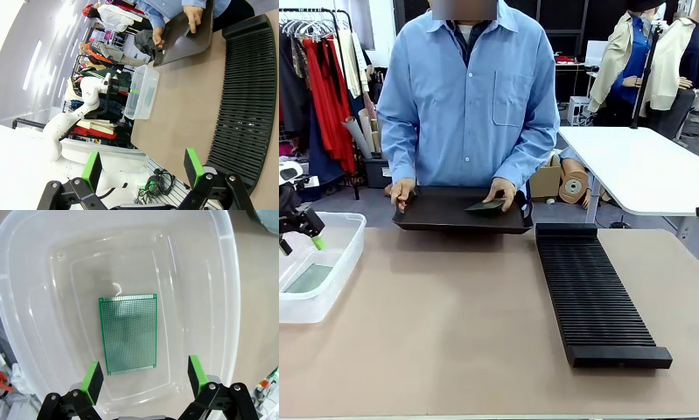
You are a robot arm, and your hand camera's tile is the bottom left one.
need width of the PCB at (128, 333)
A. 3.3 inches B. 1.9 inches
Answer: A
